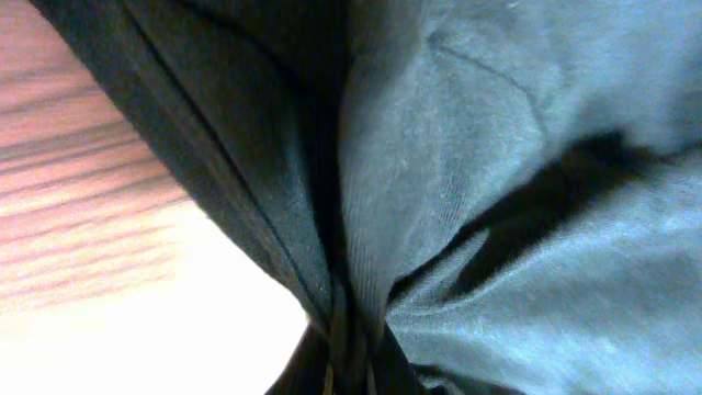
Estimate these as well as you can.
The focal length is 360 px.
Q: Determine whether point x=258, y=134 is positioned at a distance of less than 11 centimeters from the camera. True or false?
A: True.
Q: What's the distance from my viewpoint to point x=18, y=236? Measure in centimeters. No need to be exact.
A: Around 9 centimeters.
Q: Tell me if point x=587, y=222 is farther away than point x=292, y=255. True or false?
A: True.
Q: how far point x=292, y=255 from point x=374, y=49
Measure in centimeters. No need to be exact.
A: Around 5 centimeters.
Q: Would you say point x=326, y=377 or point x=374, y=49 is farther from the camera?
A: Point x=374, y=49.
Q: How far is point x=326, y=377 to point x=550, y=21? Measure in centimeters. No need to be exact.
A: Around 10 centimeters.
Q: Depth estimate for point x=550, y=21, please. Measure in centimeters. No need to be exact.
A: Around 9 centimeters.
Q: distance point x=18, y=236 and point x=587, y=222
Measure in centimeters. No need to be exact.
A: Around 17 centimeters.
